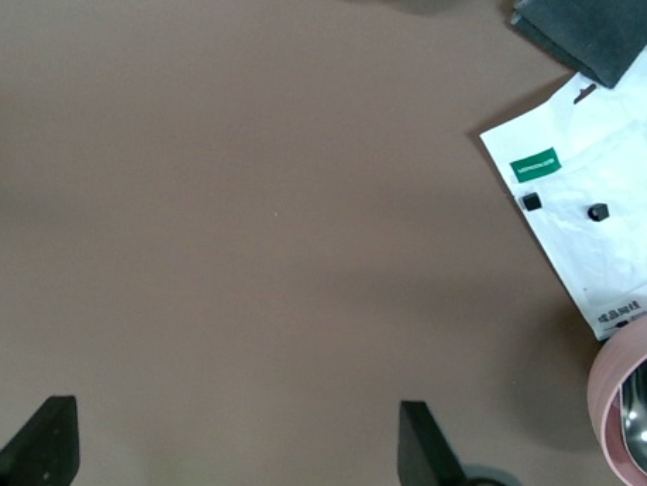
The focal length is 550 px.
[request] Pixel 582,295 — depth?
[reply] Pixel 582,295 is at a depth of 59 centimeters.
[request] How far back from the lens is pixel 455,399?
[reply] Seen from the camera, pixel 455,399 lies at a depth of 63 centimeters.
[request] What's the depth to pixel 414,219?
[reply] From the viewpoint of this photo, pixel 414,219 is 55 centimeters away.
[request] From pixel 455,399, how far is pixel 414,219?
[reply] As the crow flies, pixel 455,399 to pixel 414,219 is 22 centimeters.
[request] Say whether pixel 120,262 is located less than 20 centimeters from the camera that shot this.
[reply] no
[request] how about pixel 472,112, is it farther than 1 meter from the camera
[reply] no
